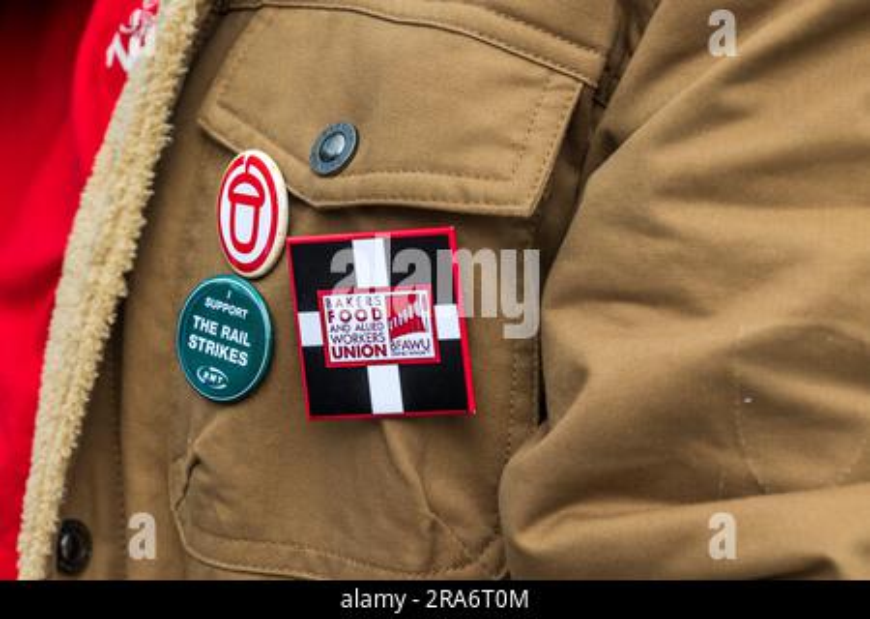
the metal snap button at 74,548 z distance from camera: 68.0 cm
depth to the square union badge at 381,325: 60.9 cm
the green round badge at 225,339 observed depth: 63.5 cm
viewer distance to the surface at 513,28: 60.1 cm
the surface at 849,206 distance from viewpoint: 55.4 cm
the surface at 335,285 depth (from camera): 61.3 cm
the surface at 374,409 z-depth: 61.1 cm
